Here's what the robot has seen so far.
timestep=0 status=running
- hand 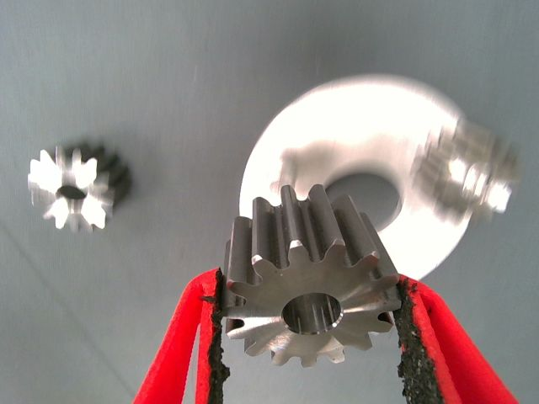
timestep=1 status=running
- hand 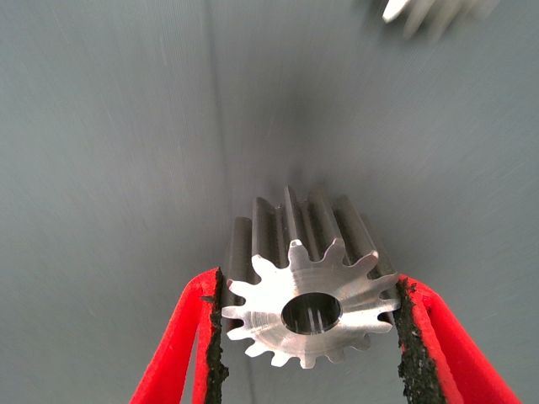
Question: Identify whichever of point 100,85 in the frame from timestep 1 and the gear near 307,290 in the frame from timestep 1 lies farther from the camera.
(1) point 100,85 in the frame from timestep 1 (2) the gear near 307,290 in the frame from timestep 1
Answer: 1

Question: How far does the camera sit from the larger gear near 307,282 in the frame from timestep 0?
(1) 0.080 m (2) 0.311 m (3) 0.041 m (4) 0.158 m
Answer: 1

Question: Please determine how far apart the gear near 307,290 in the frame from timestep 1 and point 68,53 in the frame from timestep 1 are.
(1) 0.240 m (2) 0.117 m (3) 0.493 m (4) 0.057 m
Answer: 2

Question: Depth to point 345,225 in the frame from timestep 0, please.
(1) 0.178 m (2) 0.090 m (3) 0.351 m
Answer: 2

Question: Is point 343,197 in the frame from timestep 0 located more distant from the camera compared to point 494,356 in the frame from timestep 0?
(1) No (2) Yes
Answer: 1

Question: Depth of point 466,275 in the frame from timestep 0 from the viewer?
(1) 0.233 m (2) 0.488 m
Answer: 1

